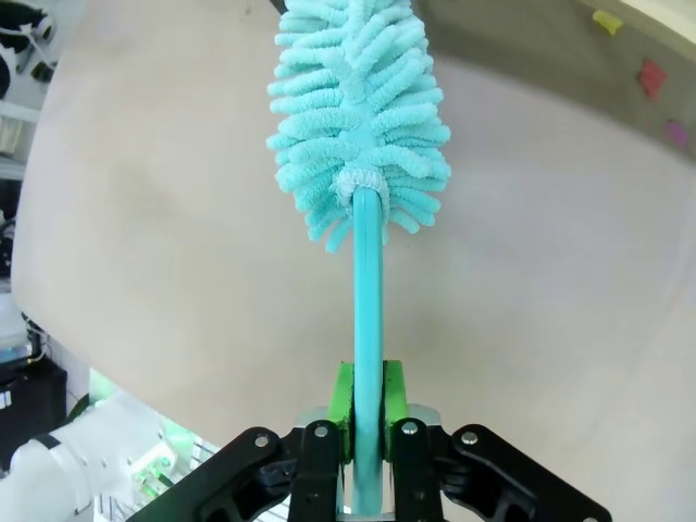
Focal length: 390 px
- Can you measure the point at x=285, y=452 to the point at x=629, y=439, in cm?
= 34.3
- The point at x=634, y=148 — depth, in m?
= 0.255
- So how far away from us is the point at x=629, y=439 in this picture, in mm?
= 270
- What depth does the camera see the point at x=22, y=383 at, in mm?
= 1356
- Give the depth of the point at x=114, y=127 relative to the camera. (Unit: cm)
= 36.7
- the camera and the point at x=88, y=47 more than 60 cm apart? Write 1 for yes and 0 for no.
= 0
